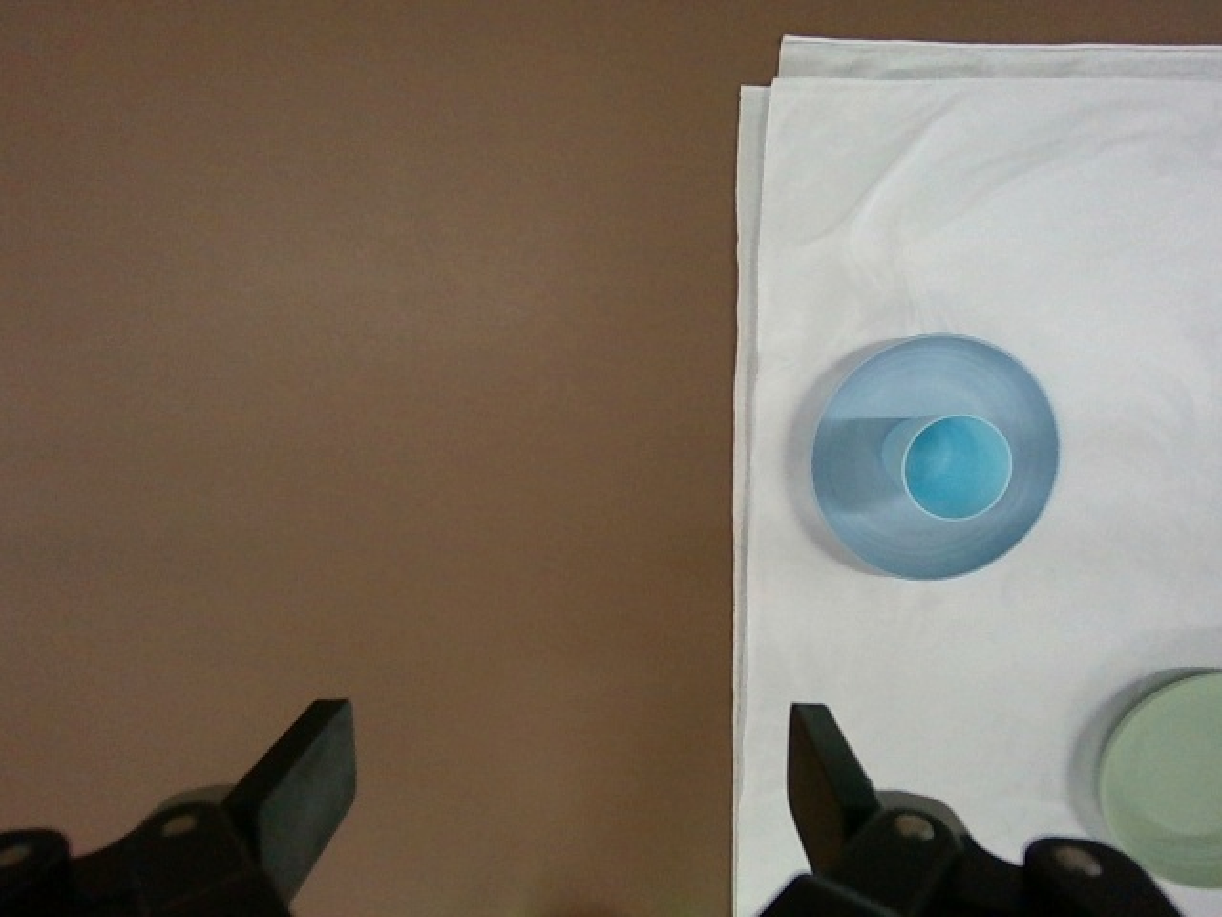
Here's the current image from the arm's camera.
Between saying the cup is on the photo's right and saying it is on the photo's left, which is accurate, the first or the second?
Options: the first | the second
the first
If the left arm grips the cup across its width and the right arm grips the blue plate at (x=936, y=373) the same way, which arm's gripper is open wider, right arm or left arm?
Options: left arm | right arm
right arm
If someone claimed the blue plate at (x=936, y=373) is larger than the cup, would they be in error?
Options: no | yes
no
